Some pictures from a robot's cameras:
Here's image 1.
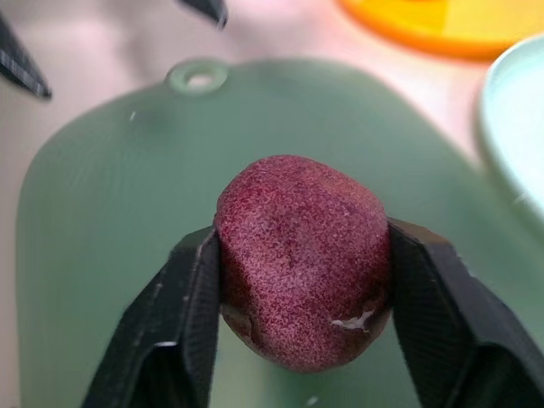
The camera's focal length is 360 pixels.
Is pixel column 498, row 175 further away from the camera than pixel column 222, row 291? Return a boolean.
True
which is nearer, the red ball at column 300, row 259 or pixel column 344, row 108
The red ball at column 300, row 259.
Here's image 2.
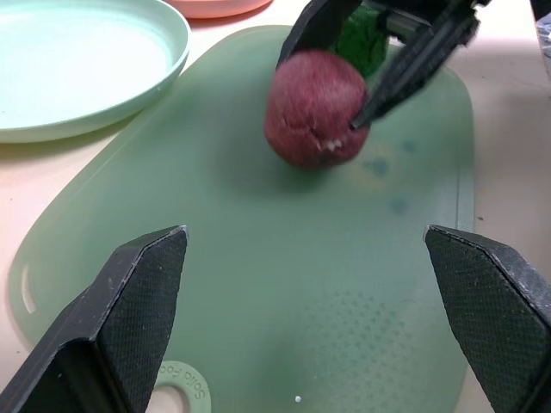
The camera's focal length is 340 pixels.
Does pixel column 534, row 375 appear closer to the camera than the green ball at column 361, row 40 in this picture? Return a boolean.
True
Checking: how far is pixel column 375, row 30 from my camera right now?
Roughly 225 millimetres.
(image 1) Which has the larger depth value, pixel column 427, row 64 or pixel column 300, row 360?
Pixel column 427, row 64.
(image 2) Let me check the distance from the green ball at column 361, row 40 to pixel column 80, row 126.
Roughly 189 millimetres.
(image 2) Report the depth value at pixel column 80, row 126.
Roughly 202 millimetres.
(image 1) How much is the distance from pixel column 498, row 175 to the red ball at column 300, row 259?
Roughly 147 millimetres.
